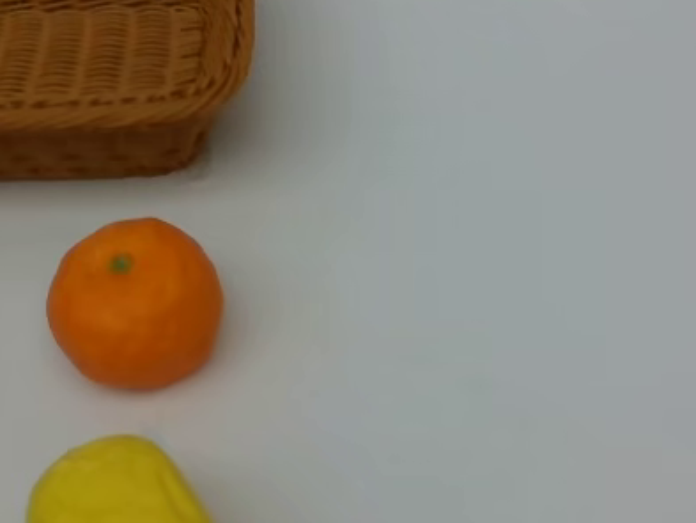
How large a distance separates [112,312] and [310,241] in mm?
126

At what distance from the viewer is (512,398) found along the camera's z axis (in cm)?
44.2

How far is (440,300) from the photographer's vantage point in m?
0.48

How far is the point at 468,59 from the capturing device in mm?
602

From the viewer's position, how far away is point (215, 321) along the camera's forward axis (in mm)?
438

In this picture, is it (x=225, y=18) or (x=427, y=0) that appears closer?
(x=225, y=18)

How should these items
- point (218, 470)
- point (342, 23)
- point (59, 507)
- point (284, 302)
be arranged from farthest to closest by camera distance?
point (342, 23), point (284, 302), point (218, 470), point (59, 507)

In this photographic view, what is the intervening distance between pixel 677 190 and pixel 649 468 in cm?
16.0

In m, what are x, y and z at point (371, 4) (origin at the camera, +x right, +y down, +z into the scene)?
(0.013, -0.152, 0.642)

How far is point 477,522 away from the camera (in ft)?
1.32

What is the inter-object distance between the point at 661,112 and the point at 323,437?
261 millimetres

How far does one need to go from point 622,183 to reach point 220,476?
0.24m

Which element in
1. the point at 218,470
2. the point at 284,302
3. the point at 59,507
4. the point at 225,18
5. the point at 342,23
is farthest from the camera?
the point at 342,23

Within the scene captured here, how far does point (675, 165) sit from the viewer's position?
536 mm

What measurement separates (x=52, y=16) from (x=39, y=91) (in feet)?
0.23

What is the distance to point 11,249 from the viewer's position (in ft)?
1.66

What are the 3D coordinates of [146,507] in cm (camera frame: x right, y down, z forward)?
(-6.6, 8.1, 34.7)

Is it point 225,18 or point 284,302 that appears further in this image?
point 225,18

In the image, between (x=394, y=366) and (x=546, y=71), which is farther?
(x=546, y=71)

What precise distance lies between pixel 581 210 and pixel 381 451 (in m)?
0.17

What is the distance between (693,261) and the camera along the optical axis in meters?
0.49

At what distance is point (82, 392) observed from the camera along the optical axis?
0.45 m

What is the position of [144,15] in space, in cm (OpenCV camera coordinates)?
(-12.2, -14.7, 63.4)
